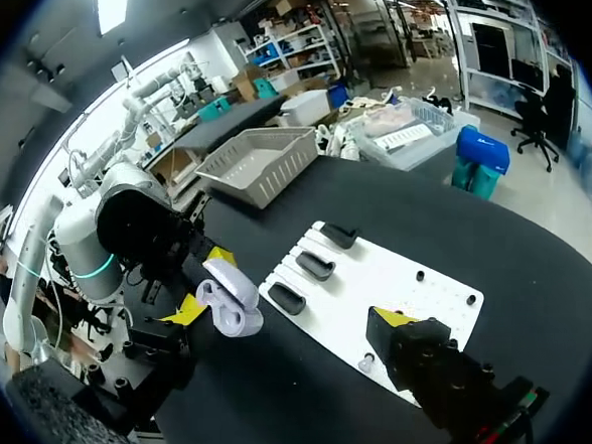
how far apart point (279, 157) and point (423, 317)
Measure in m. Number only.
0.393
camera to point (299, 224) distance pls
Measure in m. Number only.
0.399
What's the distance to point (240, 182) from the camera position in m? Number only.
0.610
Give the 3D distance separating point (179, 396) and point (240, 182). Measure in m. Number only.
0.564
